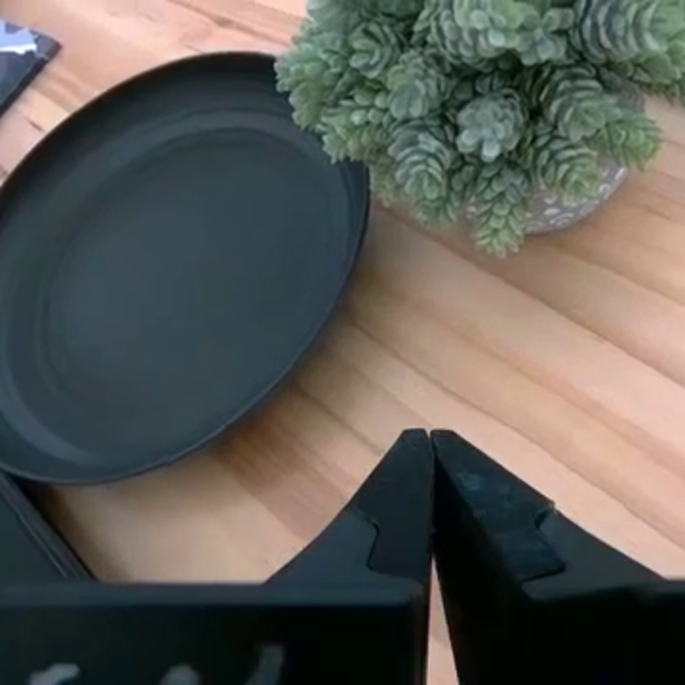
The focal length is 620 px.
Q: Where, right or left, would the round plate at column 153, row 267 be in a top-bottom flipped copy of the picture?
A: left
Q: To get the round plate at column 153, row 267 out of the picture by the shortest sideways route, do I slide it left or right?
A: left
